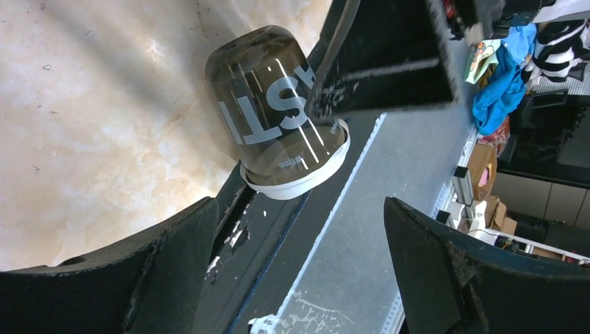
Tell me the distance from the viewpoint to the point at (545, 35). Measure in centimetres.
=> Roughly 64.8 centimetres.
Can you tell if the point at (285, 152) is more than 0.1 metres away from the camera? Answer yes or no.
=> Yes.
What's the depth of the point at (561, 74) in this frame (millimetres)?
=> Maybe 740 millimetres.
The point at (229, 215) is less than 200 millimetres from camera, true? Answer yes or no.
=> No.
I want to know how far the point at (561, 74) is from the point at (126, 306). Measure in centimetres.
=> ~99.8 centimetres
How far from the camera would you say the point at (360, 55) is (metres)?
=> I'd estimate 0.137 metres.
